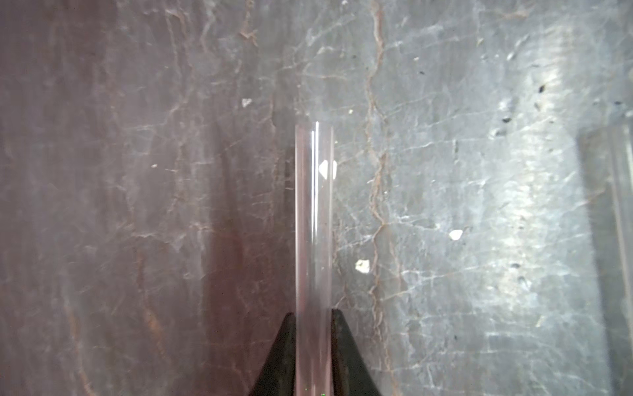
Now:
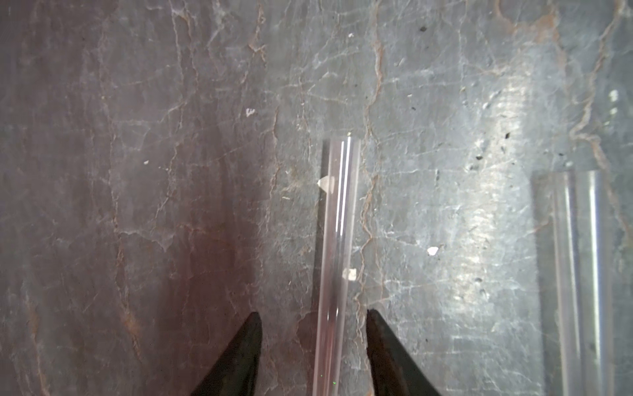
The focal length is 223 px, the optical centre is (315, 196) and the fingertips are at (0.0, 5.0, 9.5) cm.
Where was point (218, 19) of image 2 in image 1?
[208, 11]
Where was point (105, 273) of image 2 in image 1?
[128, 276]
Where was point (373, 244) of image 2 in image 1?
[386, 231]
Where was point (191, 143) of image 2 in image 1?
[193, 141]
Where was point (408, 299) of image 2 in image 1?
[431, 291]
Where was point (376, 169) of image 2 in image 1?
[384, 147]
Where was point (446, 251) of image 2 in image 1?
[472, 234]
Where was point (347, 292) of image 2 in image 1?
[360, 286]
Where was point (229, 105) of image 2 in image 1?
[226, 97]
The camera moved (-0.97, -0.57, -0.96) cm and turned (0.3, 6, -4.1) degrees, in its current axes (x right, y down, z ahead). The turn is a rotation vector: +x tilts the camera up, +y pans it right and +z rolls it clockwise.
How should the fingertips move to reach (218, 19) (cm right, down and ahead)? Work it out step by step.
Match in image 1: (208, 11)
Lens distortion: small
Without the rotation = (208, 11) rotated by (-0.3, -6, 4.1) degrees = (193, -6)
Disparity in x = 193 - 218 = -25 px
Pixels from centre = 193 - 315 = -122 px
Depth = (focal length * move right - pixels from centre * move ahead) / disparity = (223 * (-0.97) - (-122) * (-0.96)) / (-25) = (-216.31 - 117.12) / (-25) = -333.43 / (-25) = 13.3 cm
Right of the camera: about -5.8 cm
Down from the camera: about -9.9 cm
From the fingertips = (right, down, depth) - fingertips = (-5.8, -9.9, 13.3) - (0.0, 5.0, 9.5) = (-5.8, -14.9, 3.8) cm
Between the fingers? no
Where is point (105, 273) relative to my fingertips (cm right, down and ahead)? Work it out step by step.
Match in image 1: (128, 276)
Lens distortion: small
Without the rotation = (128, 276) rotated by (-0.3, -6, 4.1) degrees = (78, 270)
Disparity in x = 78 - 105 = -27 px
Pixels from centre = 78 - 315 = -237 px
Depth = (focal length * move right - pixels from centre * move ahead) / disparity = (223 * (-0.97) - (-237) * (-0.96)) / (-27) = (-216.31 - 227.52) / (-27) = -443.83 / (-27) = 16.4 cm
Right of the camera: about -15.4 cm
Down from the camera: about 5.3 cm
From the fingertips = (right, down, depth) - fingertips = (-15.4, 5.3, 16.4) - (0.0, 5.0, 9.5) = (-15.4, 0.3, 6.9) cm
Between the fingers? no
